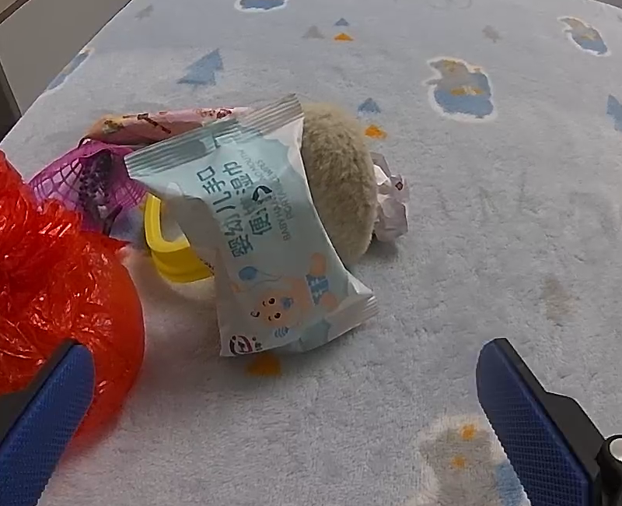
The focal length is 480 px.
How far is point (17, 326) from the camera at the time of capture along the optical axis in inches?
5.73

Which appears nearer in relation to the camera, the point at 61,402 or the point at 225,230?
the point at 61,402

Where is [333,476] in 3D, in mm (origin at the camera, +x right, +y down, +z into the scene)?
(10, 91, 179)

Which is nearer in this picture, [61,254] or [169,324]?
[61,254]

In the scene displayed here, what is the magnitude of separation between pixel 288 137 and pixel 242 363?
10.0 centimetres

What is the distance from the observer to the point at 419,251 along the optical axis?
0.249 m

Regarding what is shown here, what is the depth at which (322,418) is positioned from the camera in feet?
0.637

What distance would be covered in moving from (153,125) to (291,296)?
0.148 m

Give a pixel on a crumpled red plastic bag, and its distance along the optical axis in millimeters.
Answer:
[27, 285], 152 millimeters

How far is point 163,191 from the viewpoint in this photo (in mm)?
167

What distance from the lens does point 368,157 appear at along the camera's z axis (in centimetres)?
19.8

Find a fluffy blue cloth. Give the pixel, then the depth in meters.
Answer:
(556, 199), 0.273 meters

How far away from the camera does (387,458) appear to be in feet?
0.602

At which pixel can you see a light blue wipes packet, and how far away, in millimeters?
[268,254], 177 millimeters

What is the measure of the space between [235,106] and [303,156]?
0.158m

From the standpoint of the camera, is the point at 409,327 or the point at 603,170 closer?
the point at 409,327

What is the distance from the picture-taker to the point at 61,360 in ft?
0.312

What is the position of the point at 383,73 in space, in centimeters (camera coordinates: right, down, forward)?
(5.8, -13.9, 35.2)

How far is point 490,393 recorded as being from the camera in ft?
0.346

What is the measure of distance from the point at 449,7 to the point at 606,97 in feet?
0.623
